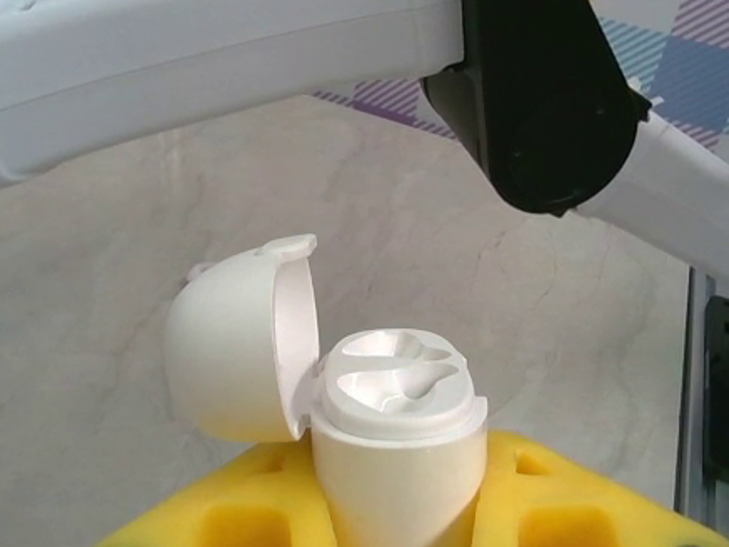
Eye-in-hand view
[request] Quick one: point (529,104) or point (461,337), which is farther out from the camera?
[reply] point (461,337)
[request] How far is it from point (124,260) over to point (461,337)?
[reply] around 26.8 centimeters
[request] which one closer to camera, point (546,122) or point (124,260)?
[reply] point (546,122)
